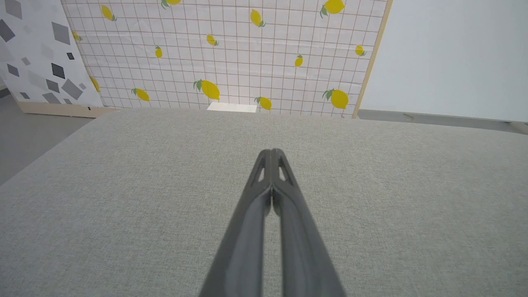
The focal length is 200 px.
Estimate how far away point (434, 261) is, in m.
0.19
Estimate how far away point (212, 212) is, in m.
0.23
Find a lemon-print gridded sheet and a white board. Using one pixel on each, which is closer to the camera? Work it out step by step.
Lemon-print gridded sheet: pixel (226, 55), depth ≈ 85.7 cm
White board: pixel (450, 69), depth ≈ 98.9 cm
Comparison: 85.7 < 98.9
Closer to the camera: lemon-print gridded sheet
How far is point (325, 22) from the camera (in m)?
0.76
